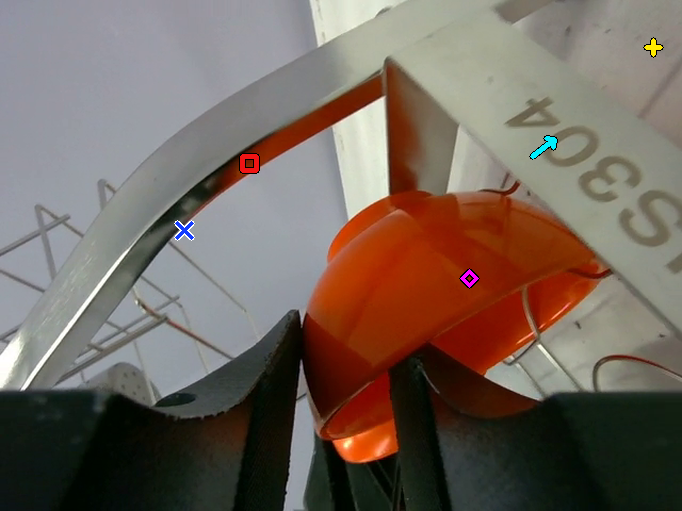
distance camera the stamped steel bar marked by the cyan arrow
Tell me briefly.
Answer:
Depth: 0.083 m.
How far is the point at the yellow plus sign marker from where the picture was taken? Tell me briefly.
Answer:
Roughly 0.123 m from the viewpoint.
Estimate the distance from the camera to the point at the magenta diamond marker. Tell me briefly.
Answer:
Roughly 0.103 m.
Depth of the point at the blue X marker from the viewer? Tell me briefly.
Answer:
Around 0.479 m.
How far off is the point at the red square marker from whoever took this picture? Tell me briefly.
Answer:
Maybe 0.107 m.
